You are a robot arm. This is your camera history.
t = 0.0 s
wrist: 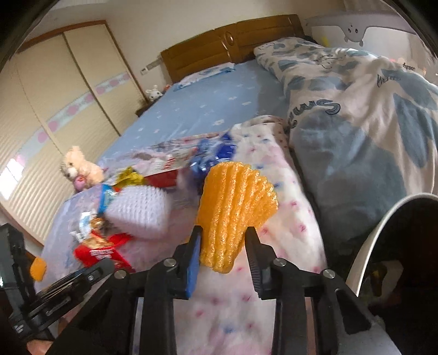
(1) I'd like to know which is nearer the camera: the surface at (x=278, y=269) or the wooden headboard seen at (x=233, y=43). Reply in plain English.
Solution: The closer one is the surface at (x=278, y=269).
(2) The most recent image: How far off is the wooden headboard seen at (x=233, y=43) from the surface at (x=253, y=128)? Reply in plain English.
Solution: The distance is about 193.5 cm.
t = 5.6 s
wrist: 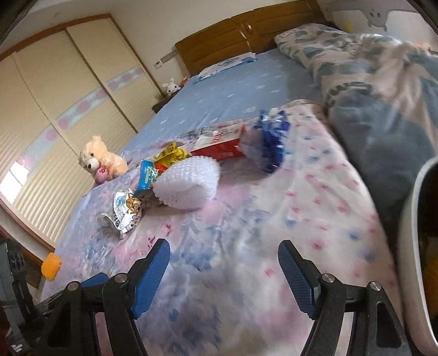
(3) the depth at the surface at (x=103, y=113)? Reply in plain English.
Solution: Roughly 154.6 cm.
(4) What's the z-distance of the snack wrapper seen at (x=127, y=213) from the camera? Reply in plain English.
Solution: Close to 25.7 cm.
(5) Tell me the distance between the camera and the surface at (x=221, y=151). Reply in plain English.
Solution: Looks like 26.9 cm.
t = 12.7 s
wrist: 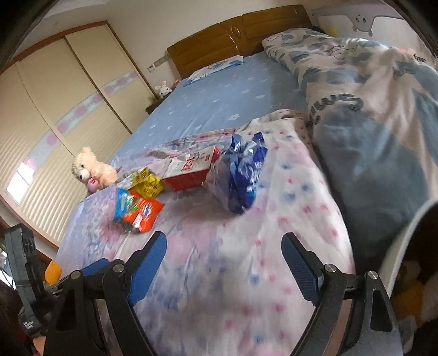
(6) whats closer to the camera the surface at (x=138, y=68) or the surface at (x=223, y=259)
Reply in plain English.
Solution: the surface at (x=223, y=259)
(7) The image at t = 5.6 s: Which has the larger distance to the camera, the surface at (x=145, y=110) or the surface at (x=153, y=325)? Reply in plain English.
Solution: The surface at (x=145, y=110) lies farther out.
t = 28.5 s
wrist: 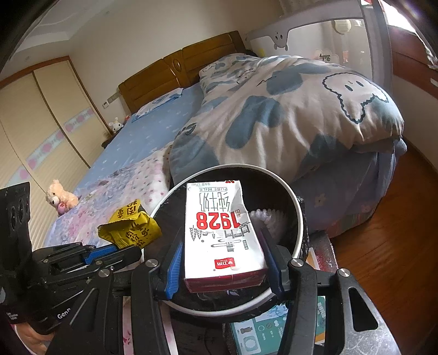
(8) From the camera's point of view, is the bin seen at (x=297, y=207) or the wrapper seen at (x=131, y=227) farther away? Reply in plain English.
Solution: It's the bin.
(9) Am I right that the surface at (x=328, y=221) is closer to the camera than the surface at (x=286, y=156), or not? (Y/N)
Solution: N
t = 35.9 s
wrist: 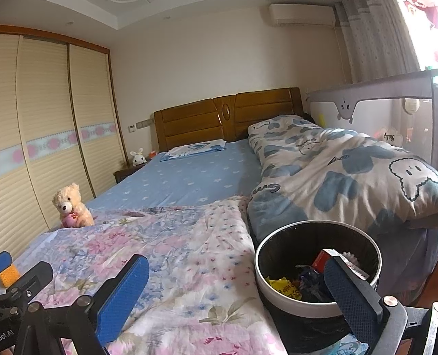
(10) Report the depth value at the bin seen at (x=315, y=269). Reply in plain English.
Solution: Around 27.0 cm.
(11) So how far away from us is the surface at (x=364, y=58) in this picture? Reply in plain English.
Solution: The camera is 157.8 cm from the surface at (x=364, y=58).
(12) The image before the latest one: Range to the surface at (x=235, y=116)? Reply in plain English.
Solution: It's roughly 33.2 cm from the lens.
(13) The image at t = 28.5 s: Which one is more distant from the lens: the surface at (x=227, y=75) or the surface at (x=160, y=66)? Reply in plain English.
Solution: The surface at (x=160, y=66) sits farther back.
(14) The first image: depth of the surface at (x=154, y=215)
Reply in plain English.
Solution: I'd say 17.1 cm.
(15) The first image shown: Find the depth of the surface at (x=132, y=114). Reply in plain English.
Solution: 192.7 cm.
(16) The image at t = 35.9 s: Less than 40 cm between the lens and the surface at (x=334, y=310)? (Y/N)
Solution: Y
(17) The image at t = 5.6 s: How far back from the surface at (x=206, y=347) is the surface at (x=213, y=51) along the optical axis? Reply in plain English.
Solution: The surface at (x=213, y=51) is farther by 167.7 cm.
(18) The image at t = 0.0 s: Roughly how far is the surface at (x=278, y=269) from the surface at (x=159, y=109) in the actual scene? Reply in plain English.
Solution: roughly 137.2 cm
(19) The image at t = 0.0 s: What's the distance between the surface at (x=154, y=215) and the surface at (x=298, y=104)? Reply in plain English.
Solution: The distance is about 29.2 cm.
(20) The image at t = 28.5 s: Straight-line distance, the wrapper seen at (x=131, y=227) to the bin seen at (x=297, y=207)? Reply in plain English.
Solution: Close to 16.5 cm.
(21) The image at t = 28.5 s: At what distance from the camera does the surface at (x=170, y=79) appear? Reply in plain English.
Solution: Roughly 179.8 cm from the viewpoint.
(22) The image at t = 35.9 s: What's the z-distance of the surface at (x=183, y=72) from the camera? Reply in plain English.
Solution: It's about 235.6 cm away.
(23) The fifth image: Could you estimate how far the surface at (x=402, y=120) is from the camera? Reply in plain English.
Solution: Maybe 65.1 cm.
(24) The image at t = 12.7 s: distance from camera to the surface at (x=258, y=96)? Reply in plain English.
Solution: That's 58.4 cm.
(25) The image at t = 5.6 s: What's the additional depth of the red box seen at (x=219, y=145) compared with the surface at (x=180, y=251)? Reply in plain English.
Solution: 7.5 cm, approximately.
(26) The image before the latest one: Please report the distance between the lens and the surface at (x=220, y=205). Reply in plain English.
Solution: Its depth is about 12.2 cm.
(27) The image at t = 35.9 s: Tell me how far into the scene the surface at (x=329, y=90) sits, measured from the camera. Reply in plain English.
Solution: Its depth is about 146.2 cm.
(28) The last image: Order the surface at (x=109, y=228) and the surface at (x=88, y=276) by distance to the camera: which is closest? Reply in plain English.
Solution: The surface at (x=88, y=276) is closer to the camera.
